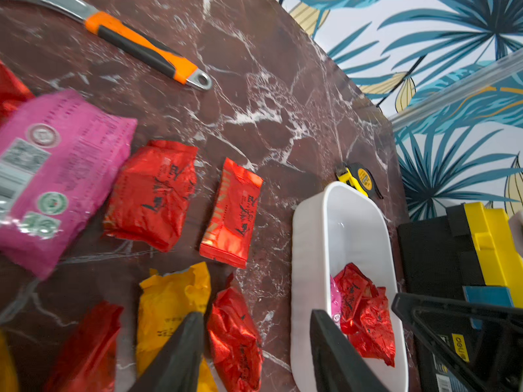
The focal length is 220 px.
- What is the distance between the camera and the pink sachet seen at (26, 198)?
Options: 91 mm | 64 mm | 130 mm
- 130 mm
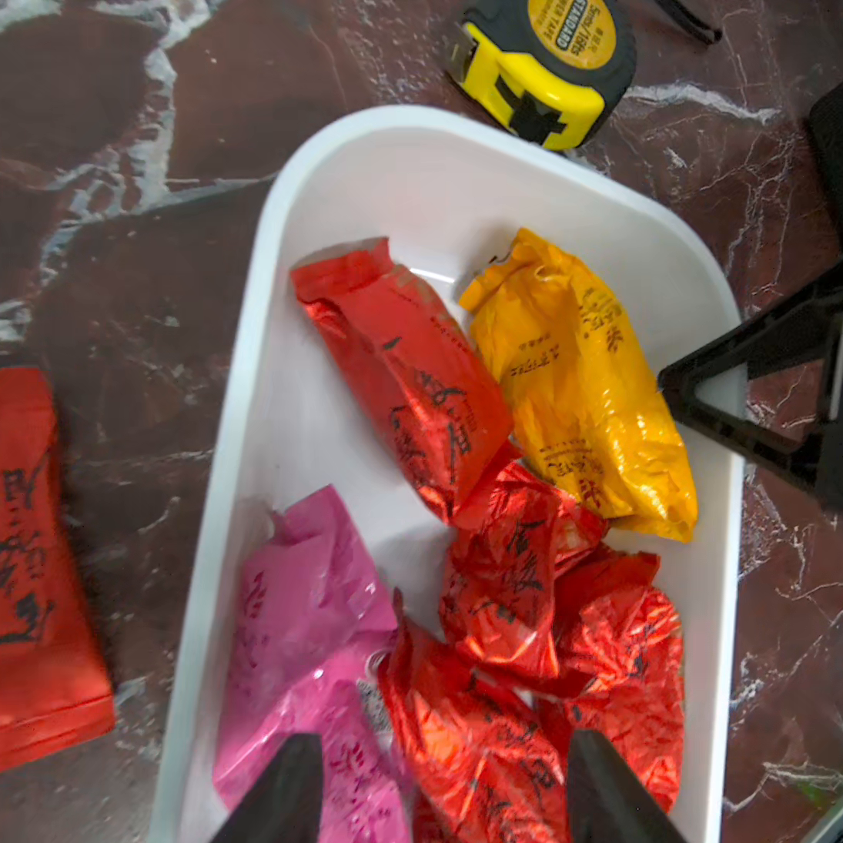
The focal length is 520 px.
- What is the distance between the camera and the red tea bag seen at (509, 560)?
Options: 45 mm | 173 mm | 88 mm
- 173 mm
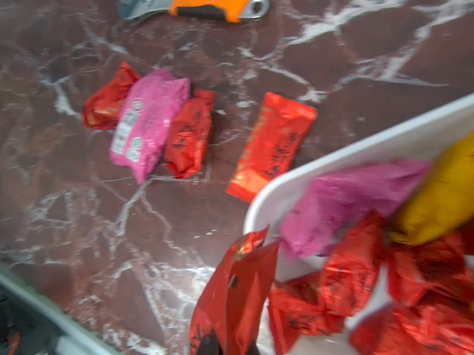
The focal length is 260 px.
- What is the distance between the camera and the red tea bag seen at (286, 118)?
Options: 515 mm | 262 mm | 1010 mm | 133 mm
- 262 mm
